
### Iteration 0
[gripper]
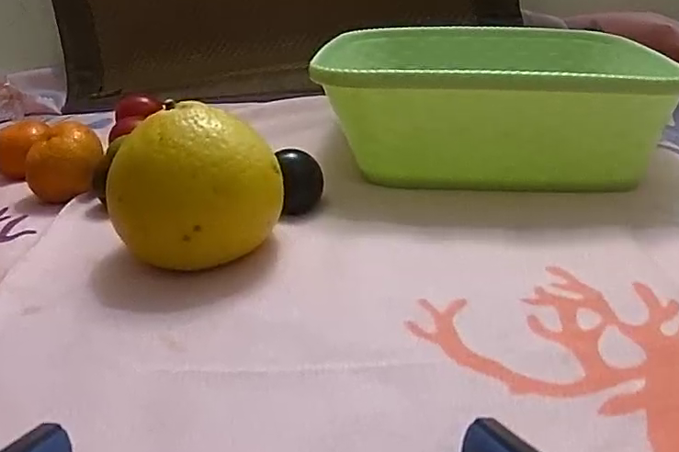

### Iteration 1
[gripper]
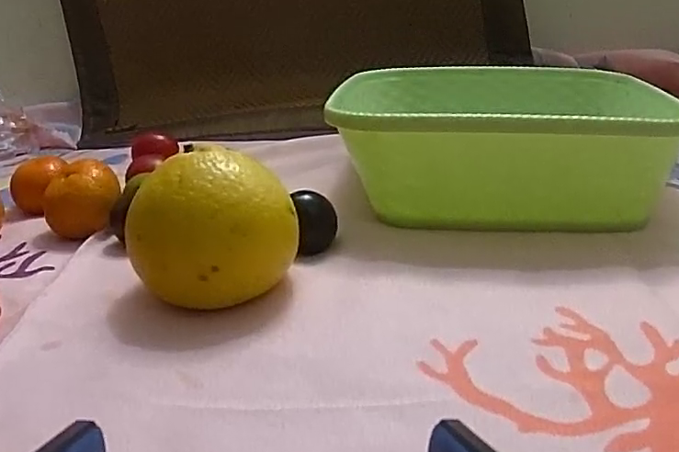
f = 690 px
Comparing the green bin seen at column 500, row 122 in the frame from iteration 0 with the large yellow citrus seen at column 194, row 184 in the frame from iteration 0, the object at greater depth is the green bin.
